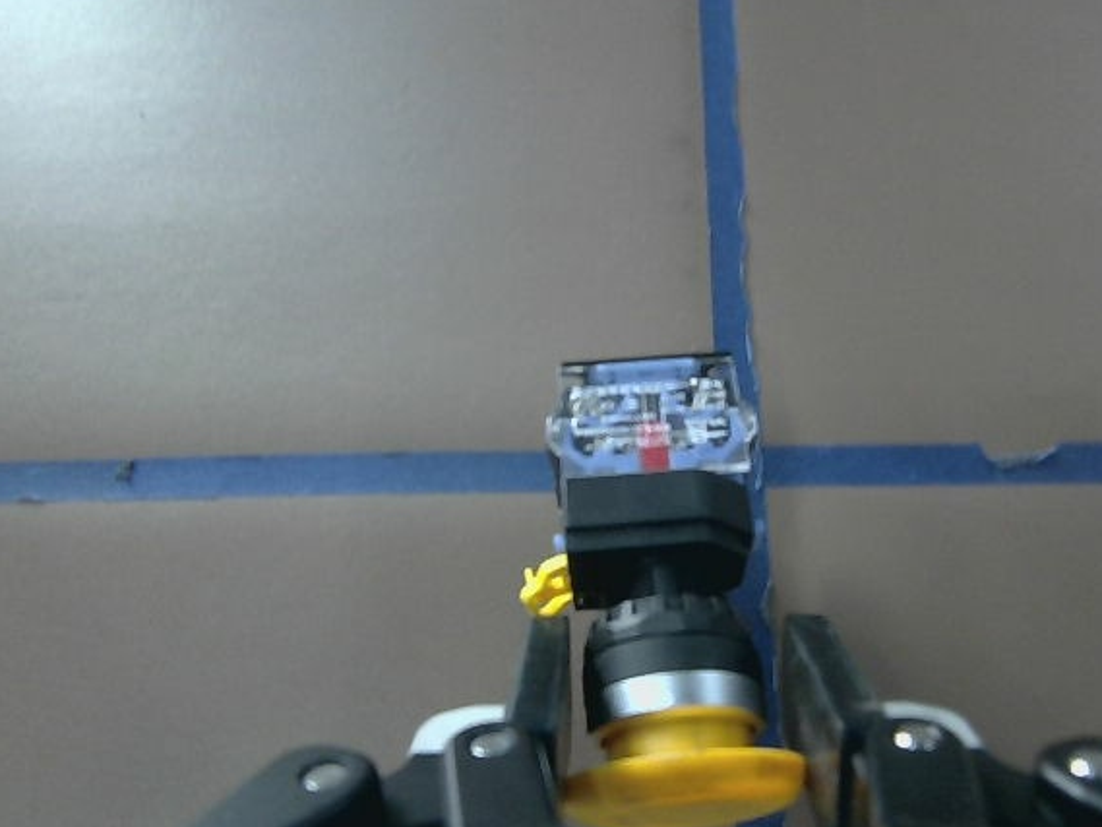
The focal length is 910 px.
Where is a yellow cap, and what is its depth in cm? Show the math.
Position in the image: (686, 769)
Opposite edges: (589, 769), (804, 769)
Apparent size = 804 − 589 = 215 px
Real size ≈ 3.2 cm
Depth = focal length × real size / apparent size = 910 × 3.2 / 215 = 13.5 cm
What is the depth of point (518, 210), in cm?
21.3
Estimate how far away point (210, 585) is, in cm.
18.2
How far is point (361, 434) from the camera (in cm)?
19.3
